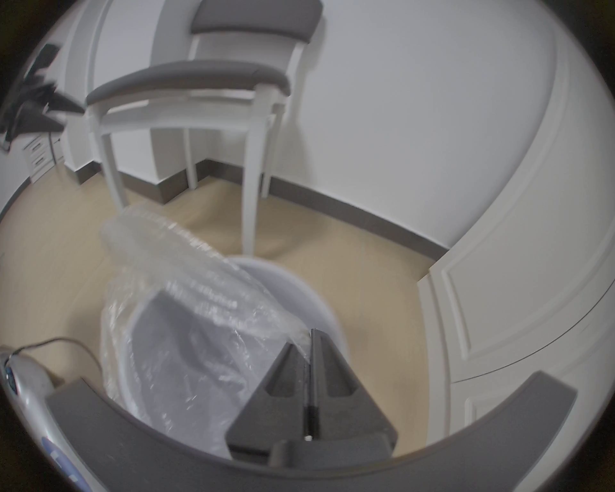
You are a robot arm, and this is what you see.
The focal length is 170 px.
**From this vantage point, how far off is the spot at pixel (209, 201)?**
59.3 cm

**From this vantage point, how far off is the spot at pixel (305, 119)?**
48.9 cm

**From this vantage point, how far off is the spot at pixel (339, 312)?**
43.8 cm

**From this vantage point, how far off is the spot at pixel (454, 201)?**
53.5 cm

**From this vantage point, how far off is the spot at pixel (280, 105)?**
41.8 cm

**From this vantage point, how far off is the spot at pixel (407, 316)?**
48.2 cm

